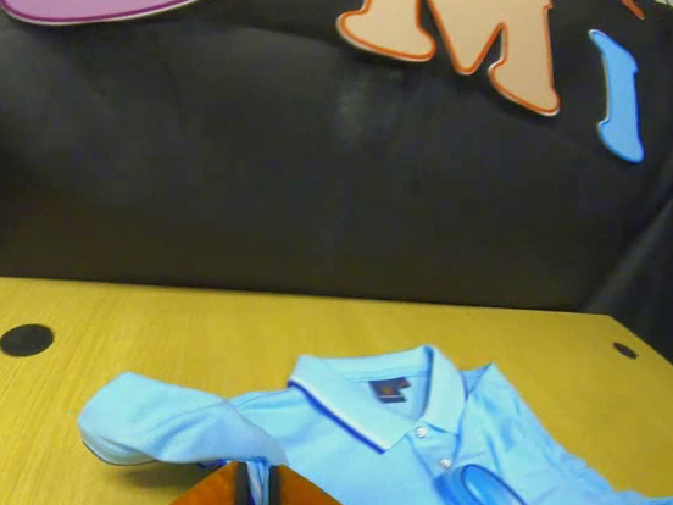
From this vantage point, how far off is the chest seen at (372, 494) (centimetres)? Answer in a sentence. Seen from the camera, the chest seen at (372, 494) lies at a depth of 19.8 centimetres.
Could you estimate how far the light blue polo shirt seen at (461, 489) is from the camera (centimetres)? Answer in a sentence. Seen from the camera, the light blue polo shirt seen at (461, 489) lies at a depth of 19.8 centimetres.
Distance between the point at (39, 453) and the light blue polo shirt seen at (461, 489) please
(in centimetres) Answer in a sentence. The point at (39, 453) and the light blue polo shirt seen at (461, 489) sit about 26.7 centimetres from each other.
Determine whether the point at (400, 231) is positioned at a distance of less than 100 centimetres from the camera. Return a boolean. true
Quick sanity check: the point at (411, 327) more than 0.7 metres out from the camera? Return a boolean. false
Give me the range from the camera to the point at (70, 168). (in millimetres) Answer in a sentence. The point at (70, 168) is at a depth of 327 millimetres.
